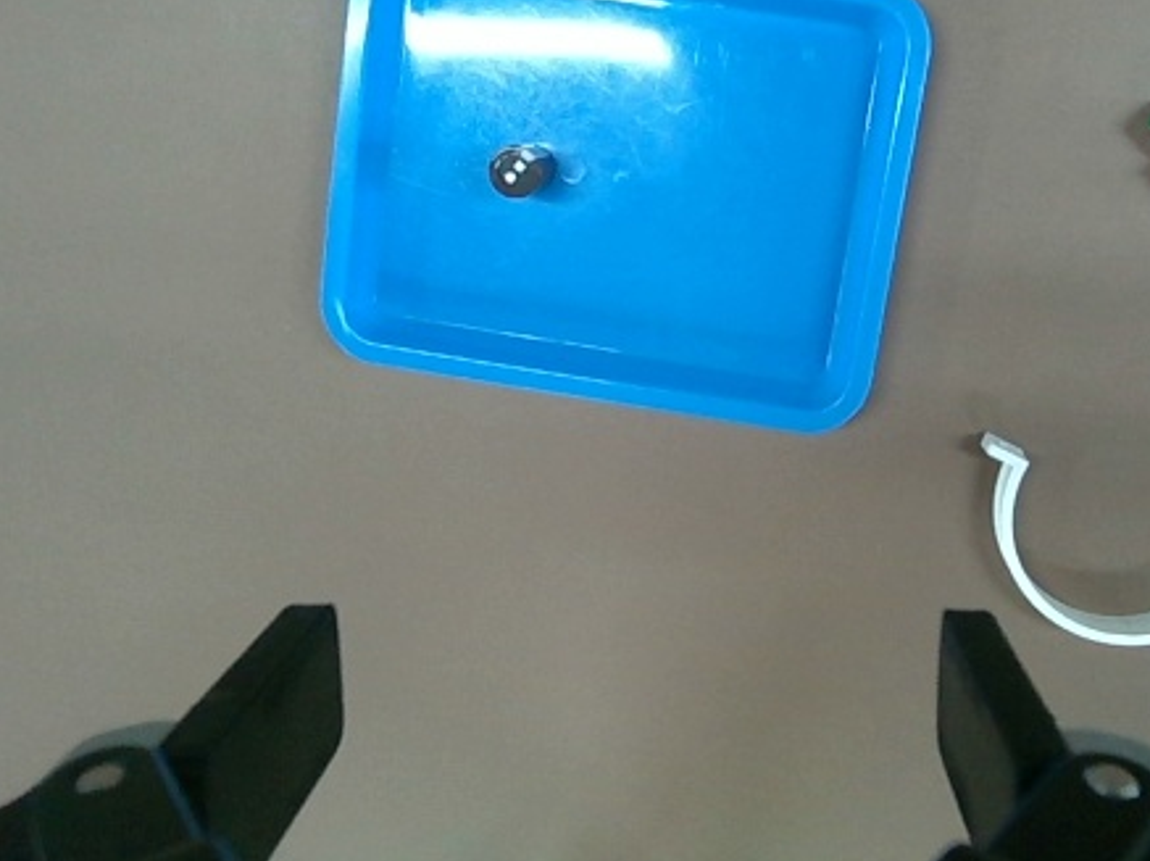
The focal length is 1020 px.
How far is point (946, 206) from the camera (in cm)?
61.0
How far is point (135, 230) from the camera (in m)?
0.636
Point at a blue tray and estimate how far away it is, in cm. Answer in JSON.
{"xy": [714, 111], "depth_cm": 60.8}
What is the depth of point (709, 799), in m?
0.672
